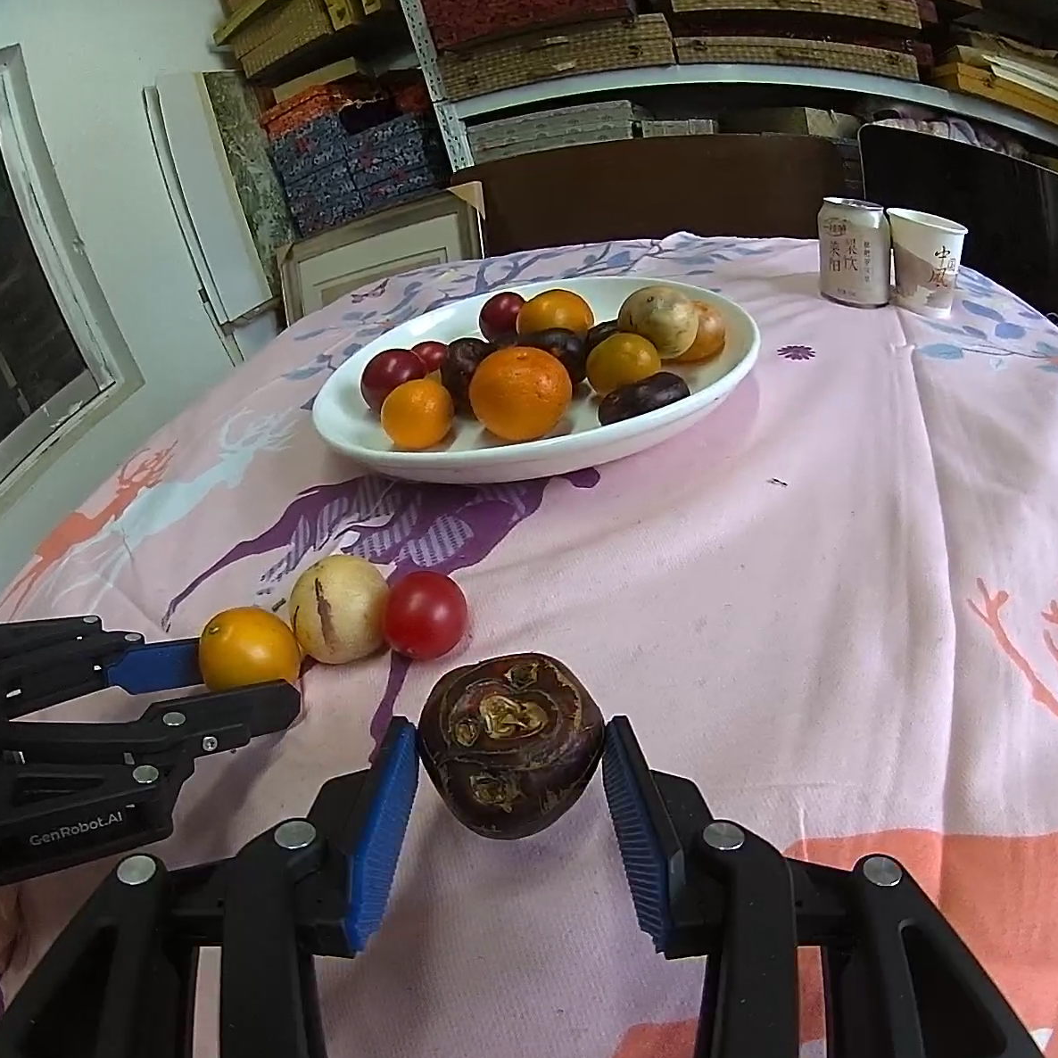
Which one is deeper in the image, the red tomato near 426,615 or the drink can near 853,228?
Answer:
the drink can
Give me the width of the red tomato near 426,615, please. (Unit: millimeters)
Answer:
about 27 mm
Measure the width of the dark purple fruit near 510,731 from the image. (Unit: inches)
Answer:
about 1.5 in
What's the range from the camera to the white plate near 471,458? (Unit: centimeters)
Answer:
about 20.6 cm
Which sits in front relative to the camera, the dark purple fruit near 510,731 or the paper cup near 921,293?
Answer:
the dark purple fruit
